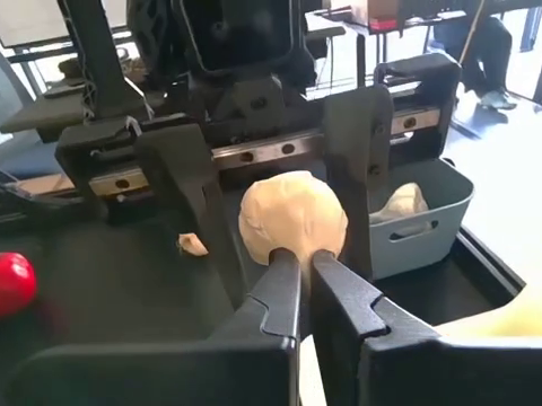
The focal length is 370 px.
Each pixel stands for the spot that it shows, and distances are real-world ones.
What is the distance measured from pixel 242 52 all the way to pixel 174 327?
0.271m

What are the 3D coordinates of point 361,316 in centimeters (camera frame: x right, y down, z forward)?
(1.7, 2.1, 6.6)

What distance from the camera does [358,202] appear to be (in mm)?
158

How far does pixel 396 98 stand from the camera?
0.167 meters

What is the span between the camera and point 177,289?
1.265 ft

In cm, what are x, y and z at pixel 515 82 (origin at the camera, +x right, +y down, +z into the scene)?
(194.0, -95.4, 285.5)

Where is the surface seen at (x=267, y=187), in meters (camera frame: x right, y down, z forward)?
(-0.001, -0.005, 0.116)

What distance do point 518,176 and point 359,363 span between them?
91.24 inches

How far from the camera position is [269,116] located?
0.546 feet

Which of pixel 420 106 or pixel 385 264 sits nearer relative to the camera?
pixel 420 106

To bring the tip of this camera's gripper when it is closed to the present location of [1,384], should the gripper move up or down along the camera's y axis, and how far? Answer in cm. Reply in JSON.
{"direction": "down", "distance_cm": 13.9}

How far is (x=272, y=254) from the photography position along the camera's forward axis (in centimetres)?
10.4

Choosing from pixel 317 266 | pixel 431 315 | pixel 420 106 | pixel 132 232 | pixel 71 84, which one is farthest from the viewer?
pixel 71 84

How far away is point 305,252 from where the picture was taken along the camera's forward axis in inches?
4.08

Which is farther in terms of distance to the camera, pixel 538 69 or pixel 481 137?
pixel 538 69

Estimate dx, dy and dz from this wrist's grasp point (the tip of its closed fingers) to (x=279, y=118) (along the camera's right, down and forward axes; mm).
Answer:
(-8, -57, 58)

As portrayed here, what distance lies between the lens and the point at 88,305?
0.386 metres

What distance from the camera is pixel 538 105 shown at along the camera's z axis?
265.5 centimetres

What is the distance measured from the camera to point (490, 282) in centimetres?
32.1

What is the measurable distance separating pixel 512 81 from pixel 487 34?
1.876 feet

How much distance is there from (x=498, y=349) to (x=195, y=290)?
36.9 cm

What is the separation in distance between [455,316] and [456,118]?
2783mm

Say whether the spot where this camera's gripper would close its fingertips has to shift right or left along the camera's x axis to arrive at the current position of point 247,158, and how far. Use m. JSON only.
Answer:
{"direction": "left", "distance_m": 0.023}

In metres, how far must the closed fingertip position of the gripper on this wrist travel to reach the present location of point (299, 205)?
0.018

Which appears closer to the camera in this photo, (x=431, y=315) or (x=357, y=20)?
(x=431, y=315)

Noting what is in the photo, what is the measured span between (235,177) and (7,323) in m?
0.359

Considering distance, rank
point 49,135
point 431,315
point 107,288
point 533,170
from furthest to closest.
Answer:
point 533,170, point 49,135, point 107,288, point 431,315
